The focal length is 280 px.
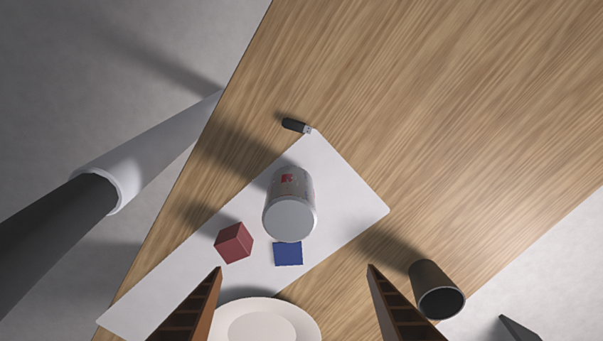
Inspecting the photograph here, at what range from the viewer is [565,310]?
6.001ft

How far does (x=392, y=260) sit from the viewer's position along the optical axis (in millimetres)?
544

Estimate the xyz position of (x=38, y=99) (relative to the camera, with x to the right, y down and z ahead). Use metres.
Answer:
(-1.174, -0.316, 1.270)

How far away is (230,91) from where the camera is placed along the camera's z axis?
416 mm

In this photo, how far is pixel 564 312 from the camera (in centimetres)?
183.7

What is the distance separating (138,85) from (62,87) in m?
0.331

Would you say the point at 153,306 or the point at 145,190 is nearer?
the point at 153,306

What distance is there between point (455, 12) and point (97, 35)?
4.450 feet

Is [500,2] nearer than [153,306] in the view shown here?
Yes

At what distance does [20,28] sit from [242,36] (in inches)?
35.36

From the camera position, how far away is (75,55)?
3.932 ft

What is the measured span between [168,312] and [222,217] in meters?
0.269

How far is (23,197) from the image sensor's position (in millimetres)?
1466

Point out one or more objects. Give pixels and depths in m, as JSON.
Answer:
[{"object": "cube", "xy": [234, 243], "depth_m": 0.468}, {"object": "tile", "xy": [287, 253], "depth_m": 0.530}, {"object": "can", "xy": [290, 205], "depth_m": 0.366}, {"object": "plate", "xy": [262, 322], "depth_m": 0.600}, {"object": "plug", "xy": [296, 126], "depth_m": 0.427}, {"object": "cup", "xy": [436, 299], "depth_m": 0.526}]

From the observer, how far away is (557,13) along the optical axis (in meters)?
0.380

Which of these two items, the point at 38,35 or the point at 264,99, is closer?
the point at 264,99

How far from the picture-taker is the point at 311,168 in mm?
465

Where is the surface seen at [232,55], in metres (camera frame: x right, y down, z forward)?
(-0.291, -0.487, 1.206)
